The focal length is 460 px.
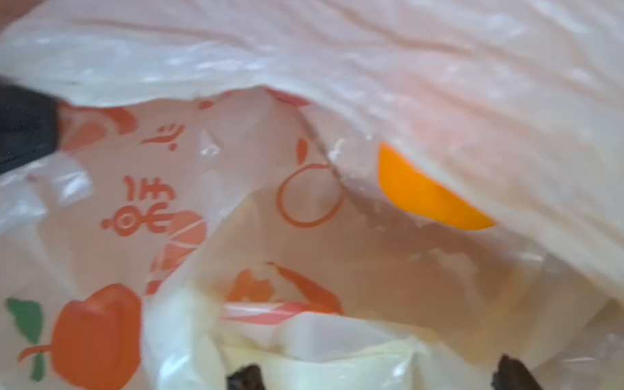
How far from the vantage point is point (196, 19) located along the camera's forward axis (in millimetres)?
100

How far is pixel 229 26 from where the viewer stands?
0.098 metres

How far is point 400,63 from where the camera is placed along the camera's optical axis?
90mm

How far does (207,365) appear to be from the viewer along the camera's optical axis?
0.518 ft

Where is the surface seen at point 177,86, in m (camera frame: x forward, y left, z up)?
(0.103, 0.028, 0.023)

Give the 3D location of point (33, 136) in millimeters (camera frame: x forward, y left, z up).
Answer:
(129, 69, 15)

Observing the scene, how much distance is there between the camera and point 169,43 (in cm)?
9.9

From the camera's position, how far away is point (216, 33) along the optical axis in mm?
98

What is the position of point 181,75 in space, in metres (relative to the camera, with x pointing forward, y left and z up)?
(0.101, 0.027, 0.025)

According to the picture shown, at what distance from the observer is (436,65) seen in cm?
8.9

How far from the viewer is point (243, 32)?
97 millimetres

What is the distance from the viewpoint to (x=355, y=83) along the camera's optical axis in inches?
3.60
